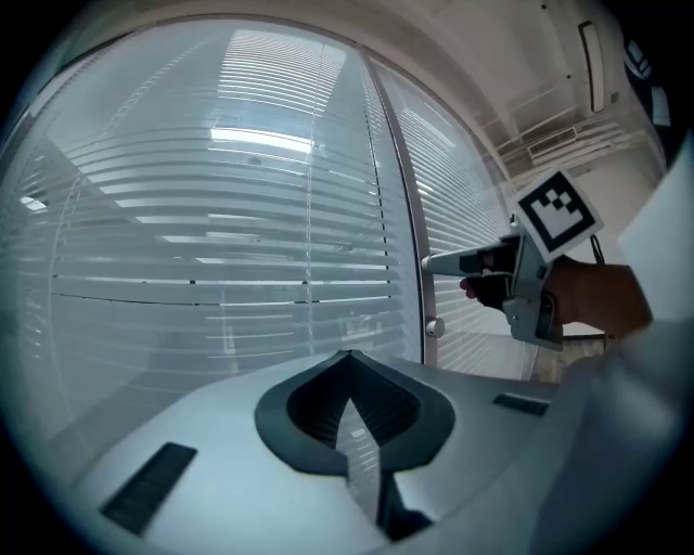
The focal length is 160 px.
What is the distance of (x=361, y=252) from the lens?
201mm

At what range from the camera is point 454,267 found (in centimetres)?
17.4

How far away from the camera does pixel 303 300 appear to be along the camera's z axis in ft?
0.530

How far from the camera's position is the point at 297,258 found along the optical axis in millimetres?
164

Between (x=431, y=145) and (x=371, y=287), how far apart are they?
1.455ft

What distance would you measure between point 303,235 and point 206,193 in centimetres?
11.3

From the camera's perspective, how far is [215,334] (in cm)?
11.9

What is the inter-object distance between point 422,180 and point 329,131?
0.203m

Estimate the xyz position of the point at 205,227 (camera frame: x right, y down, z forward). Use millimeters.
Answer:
(-136, -47, 124)

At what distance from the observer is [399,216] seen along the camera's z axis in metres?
0.238

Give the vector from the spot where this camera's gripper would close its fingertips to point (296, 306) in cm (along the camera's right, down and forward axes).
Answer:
(-5.9, -2.3, 4.8)

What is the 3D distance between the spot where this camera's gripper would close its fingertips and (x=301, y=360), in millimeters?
74

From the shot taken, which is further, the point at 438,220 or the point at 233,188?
the point at 438,220

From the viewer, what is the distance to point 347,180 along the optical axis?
8.10 inches

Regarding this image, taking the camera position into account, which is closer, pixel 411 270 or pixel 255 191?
pixel 255 191

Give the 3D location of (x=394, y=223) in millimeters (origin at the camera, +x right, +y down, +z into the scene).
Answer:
(69, -78, 232)

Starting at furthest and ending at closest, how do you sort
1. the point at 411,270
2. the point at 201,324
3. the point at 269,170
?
1. the point at 411,270
2. the point at 269,170
3. the point at 201,324

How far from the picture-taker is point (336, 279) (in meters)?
0.182

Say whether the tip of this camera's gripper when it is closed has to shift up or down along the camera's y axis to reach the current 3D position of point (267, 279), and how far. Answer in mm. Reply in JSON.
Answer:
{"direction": "up", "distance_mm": 51}

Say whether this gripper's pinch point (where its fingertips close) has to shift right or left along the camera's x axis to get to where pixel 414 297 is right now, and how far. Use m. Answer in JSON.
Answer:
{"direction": "right", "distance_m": 0.091}

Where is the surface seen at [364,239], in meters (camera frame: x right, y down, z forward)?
(0.022, -0.048, 0.205)

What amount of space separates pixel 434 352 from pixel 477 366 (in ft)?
0.808

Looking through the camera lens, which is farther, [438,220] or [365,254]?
[438,220]

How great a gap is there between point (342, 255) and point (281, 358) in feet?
0.419

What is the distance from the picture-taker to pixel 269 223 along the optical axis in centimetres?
15.4

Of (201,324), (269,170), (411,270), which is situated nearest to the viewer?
(201,324)

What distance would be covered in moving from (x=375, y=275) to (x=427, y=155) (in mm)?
355
